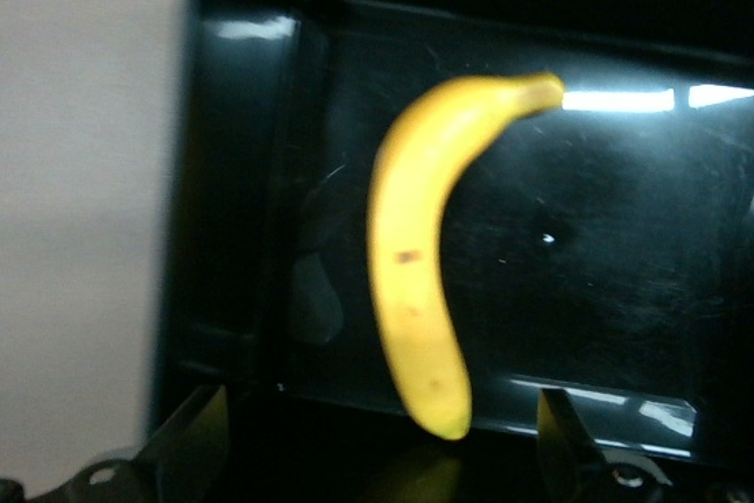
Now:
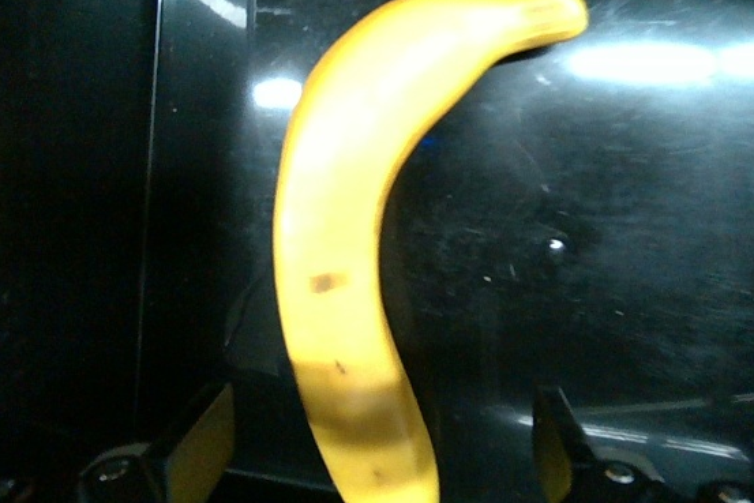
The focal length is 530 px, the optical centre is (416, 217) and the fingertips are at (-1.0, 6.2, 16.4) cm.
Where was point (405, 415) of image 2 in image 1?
[452, 347]
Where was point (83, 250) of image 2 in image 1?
[232, 242]
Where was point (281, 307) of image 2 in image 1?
[376, 273]
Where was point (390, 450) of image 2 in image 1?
[443, 369]
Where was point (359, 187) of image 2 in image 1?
[427, 198]
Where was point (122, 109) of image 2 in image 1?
[258, 147]
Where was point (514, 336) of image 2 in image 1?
[520, 300]
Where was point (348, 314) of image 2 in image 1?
[418, 278]
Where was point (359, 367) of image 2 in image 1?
[425, 312]
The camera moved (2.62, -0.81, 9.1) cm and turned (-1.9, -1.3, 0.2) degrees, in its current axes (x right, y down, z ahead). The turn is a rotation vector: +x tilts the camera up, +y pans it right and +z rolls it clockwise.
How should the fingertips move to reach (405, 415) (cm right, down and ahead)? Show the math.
In image 1: (452, 347)
Lens distortion: small
Without the rotation = (452, 347) rotated by (1.9, 1.3, -0.2) degrees = (464, 329)
Shift in y = 329 - 415 = -86 px
Pixels from centre = 329 - 217 = 112 px
Depth = (focal length · move down - pixels from centre · move ahead) / shift = (530 · (-0.81) - 112 · 9.1) / (-86) = (-429.3 - 1019.2) / (-86) = -1448.5 / (-86) = 16.8 cm
Right of the camera = (x - centre x) · depth / focal length = (405 - 416) · 16.8 / 530 = -0.3 cm
Down from the camera = (y - centre y) · depth / focal length = (415 - 217) · 16.8 / 530 = 6.3 cm
From the fingertips = (right, down, depth) - fingertips = (-0.3, 6.3, 16.8) - (-1.0, 6.2, 16.4) = (0.7, 0.1, 0.4) cm
Is that point where the fingertips would close? yes
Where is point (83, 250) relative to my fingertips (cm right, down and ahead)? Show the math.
In image 1: (232, 242)
Lens distortion: small
Without the rotation = (232, 242) rotated by (1.9, 1.3, -0.2) degrees = (246, 225)
Shift in x = 246 - 83 = 163 px
Pixels from centre = 246 - 416 = -170 px
Depth = (focal length · move right - pixels from centre · move ahead) / shift = (530 · 2.62 - (-170) · 9.1) / 163 = (1388.6 - (-1547)) / 163 = 2935.6 / 163 = 18.0 cm
Right of the camera = (x - centre x) · depth / focal length = (83 - 416) · 18.0 / 530 = -11.3 cm
Down from the camera = (y - centre y) · depth / focal length = (250 - 217) · 18.0 / 530 = 1.1 cm
From the fingertips = (right, down, depth) - fingertips = (-11.3, 1.1, 18.0) - (-1.0, 6.2, 16.4) = (-10.3, -5.1, 1.6) cm
Is that point where the fingertips would close? no
